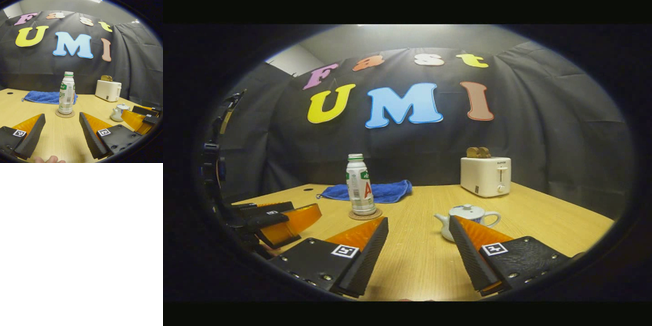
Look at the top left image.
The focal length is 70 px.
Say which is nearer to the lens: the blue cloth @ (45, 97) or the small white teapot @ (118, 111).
I'd say the small white teapot.
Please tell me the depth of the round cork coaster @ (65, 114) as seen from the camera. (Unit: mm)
Approximately 304 mm.
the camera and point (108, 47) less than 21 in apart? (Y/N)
N
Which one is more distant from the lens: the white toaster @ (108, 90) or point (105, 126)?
The white toaster @ (108, 90) is the more distant one.
